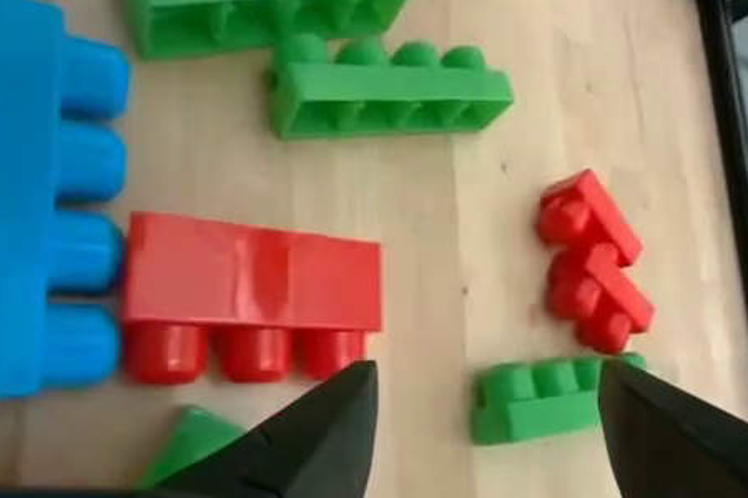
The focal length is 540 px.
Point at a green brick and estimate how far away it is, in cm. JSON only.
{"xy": [191, 20], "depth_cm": 21.6}
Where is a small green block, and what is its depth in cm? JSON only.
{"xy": [203, 435], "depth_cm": 18.0}
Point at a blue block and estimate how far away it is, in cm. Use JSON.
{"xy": [7, 82], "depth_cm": 16.4}
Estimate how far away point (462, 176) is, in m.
0.303
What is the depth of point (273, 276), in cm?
20.0
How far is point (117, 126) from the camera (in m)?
0.208
